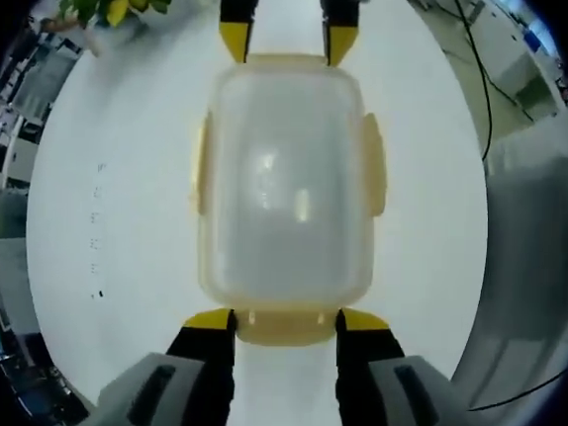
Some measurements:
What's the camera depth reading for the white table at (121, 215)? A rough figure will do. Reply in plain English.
The white table at (121, 215) sits about 23 centimetres away.
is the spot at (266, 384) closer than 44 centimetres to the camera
yep
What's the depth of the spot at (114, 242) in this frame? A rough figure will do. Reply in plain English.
The spot at (114, 242) sits about 23 centimetres away.
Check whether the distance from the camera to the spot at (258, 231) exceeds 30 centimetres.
nope
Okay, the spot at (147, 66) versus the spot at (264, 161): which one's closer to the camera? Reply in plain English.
The spot at (264, 161) is closer.
